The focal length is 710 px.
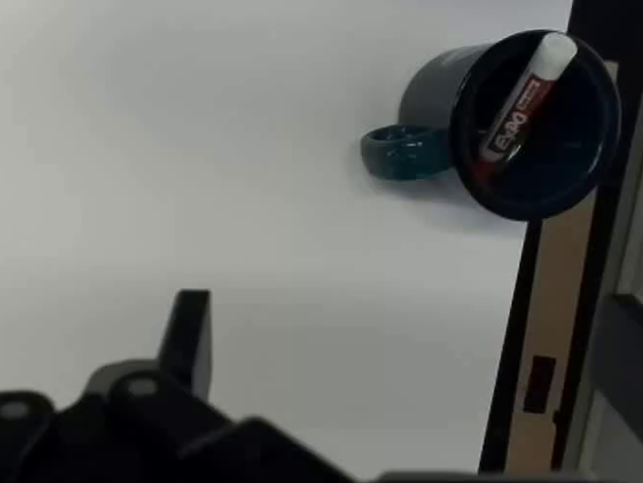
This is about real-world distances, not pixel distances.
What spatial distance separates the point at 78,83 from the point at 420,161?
0.689ft

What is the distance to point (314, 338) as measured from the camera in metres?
0.500

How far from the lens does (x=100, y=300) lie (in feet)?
1.493

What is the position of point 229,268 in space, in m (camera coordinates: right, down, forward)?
(-0.062, 0.018, 0.473)

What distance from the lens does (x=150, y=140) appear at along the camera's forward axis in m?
0.441

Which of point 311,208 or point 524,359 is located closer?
point 311,208

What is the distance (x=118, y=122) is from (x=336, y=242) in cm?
16.4

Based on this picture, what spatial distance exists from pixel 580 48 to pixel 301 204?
0.189m

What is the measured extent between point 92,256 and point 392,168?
0.646ft

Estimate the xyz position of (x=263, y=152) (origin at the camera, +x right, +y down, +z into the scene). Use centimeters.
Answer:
(-3.8, -5.8, 46.1)

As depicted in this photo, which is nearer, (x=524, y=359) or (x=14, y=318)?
(x=14, y=318)

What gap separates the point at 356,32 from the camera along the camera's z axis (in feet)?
1.509

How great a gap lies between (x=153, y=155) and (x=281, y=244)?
4.07 inches

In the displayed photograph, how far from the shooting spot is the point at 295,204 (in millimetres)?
474

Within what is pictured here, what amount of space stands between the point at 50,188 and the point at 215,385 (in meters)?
0.172

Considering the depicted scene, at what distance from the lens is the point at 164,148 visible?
0.445m

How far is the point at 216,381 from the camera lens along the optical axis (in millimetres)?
488

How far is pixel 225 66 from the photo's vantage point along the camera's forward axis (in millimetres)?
443

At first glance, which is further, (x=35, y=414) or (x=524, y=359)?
(x=524, y=359)

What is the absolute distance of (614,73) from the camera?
138.5cm

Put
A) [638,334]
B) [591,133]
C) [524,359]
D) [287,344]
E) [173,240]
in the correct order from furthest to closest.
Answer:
[524,359]
[287,344]
[173,240]
[591,133]
[638,334]

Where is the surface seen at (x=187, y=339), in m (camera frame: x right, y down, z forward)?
(-0.025, 0.018, 0.131)

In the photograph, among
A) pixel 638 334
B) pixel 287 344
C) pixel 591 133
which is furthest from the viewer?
pixel 287 344
